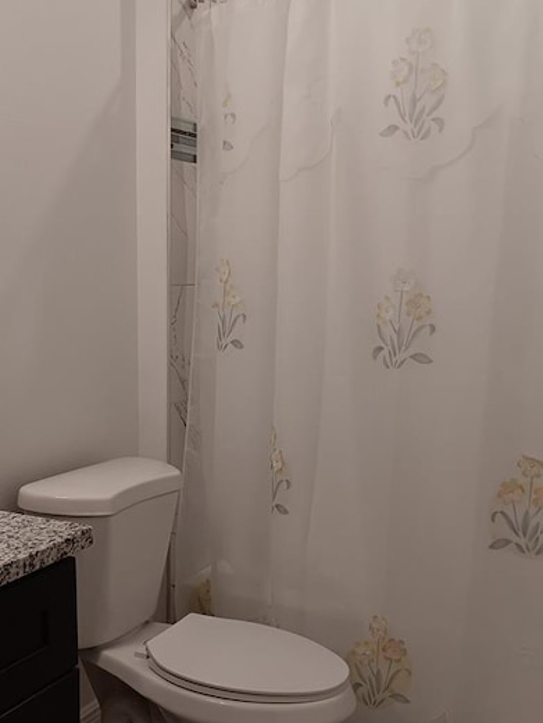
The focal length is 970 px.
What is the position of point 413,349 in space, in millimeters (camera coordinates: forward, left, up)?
(2136, -307, 25)

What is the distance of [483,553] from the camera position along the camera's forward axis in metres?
2.10

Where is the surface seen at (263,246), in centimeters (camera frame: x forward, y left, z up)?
(232, 2, 27)

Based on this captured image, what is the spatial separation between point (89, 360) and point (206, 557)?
609mm

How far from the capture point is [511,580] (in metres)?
2.08

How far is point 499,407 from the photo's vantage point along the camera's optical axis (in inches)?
81.2

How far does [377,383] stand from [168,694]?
2.65 feet

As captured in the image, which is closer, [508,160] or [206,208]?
[508,160]

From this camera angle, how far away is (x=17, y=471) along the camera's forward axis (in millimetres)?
2080

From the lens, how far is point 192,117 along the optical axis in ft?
8.40

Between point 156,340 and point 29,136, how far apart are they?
0.62 m

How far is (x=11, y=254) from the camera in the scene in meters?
2.05

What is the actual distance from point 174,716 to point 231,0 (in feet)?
5.33

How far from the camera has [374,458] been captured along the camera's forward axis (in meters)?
2.19

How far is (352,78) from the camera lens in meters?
2.15

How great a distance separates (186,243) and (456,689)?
130 cm

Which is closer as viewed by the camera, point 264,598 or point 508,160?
point 508,160

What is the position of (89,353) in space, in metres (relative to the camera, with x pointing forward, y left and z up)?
(2.32, 0.44, 0.02)

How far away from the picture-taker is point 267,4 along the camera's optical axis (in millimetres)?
2262

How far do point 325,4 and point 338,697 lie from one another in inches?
58.0
